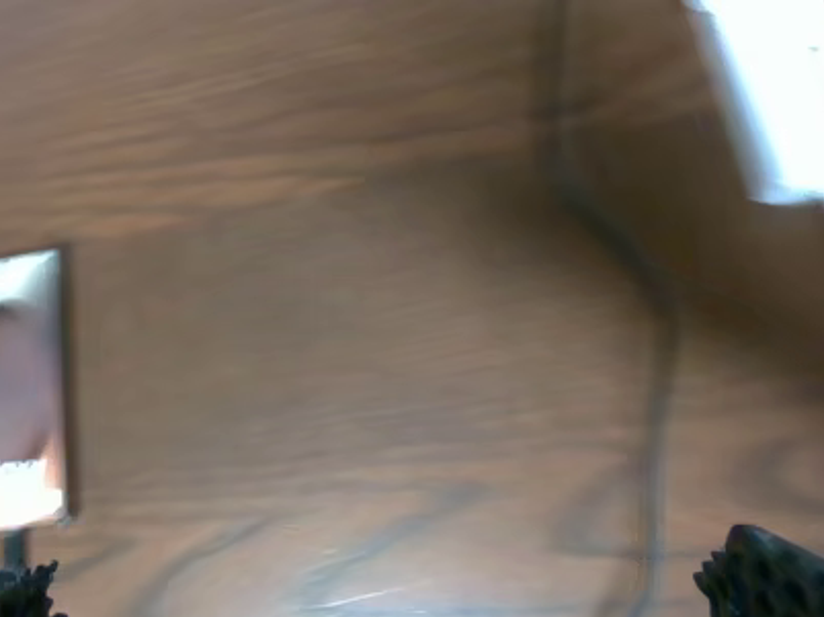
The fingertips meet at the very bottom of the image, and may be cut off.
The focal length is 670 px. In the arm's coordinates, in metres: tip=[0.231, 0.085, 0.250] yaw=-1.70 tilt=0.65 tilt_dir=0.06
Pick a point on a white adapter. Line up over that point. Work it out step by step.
White adapter: pixel (804, 91)
Going straight down, the gripper lands at: (433, 537)
Gap right in the image ~ 0.191 m
Gap up in the image ~ 0.219 m
Image right, in the arm's axes = (cos(yaw), sin(yaw)) = (cos(-1.70), sin(-1.70)) = (-0.129, -0.992)
Image up, in the arm's axes = (-sin(yaw), cos(yaw)) = (0.992, -0.129)
Move = gap right * image right + gap up * image up = 0.191 * (-0.129, -0.992) + 0.219 * (0.992, -0.129) = (0.193, -0.218) m
Target = tip + move = (0.231, 0.085) + (0.193, -0.218) = (0.424, -0.133) m
Length of the move = sqrt(0.193**2 + (-0.218)**2) = 0.291 m
Lined up before the move (within 0.02 m)? 0.291 >= 0.02, so no
